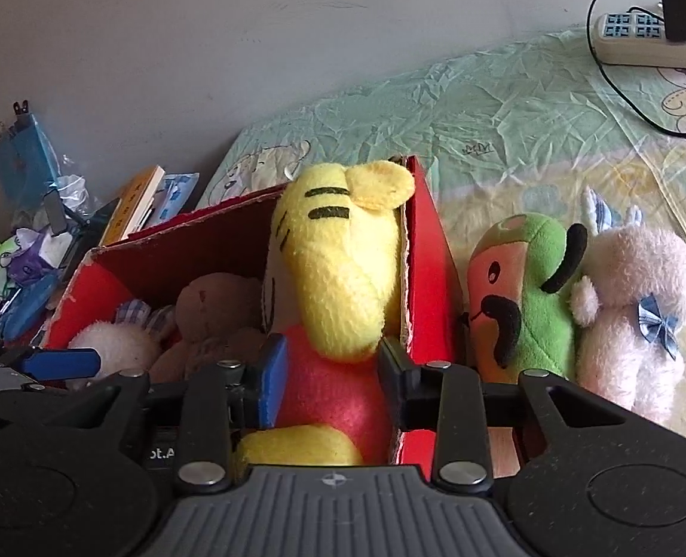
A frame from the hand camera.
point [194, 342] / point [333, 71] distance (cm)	50.0
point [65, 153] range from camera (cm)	82.3
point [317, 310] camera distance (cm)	16.2
